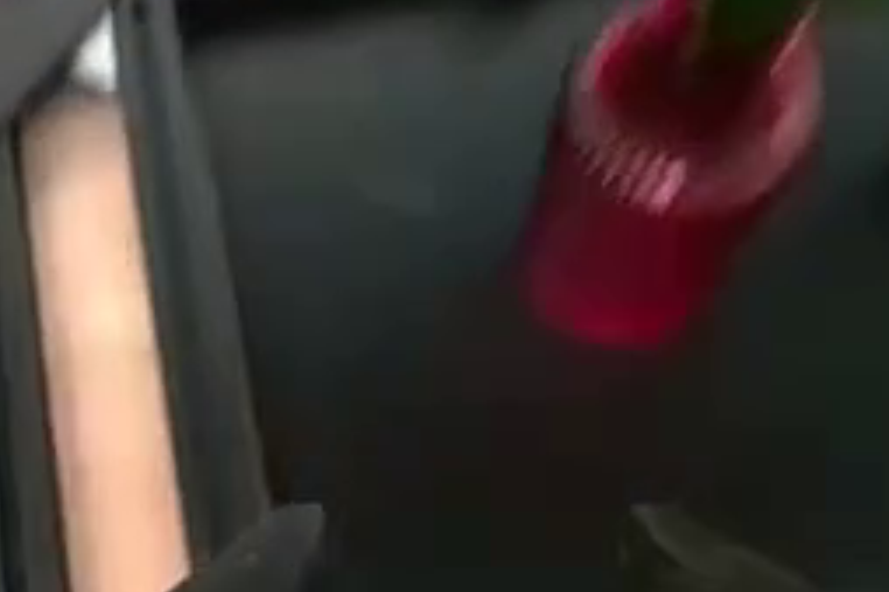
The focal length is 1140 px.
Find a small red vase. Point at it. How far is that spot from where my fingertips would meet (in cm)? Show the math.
Where the fingertips would meet: pixel (490, 565), depth ≈ 11.0 cm
Small red vase: pixel (684, 127), depth ≈ 25.3 cm
Forward = object depth - fingertip depth = 25.3 - 11.0 = 14.3 cm
Right of the fingertips ≈ 5.7 cm
Down from the fingertips ≈ -7.2 cm
Distance = √(forward² + right² + down²) = √(14.3² + 5.7² + (-7.2)²) = 17.0 cm
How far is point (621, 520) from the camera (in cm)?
32.3
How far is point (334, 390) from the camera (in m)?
0.34
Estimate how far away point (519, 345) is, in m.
0.34
